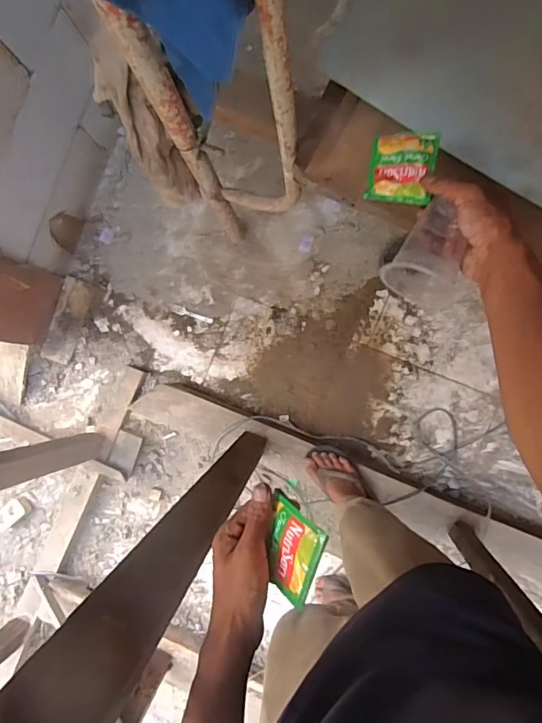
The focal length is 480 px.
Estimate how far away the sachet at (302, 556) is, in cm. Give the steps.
Edges: (275, 490), (299, 609)
True size ≈ 10.9 cm
Size in the image = sqrt((299 - 275)^2 + (609 - 490)^2) = 121 px
Depth = focal length * true size / size in the image = 480 * 10.9 / 121 = 43.2 cm
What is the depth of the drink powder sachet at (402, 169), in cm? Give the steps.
Edges: (409, 131), (397, 205)
True size ≈ 8.6 cm
Size in the image = sqrt((409 - 397)^2 + (205 - 131)^2) = 75 px
Depth = focal length * true size / size in the image = 480 * 8.6 / 75 = 55.0 cm
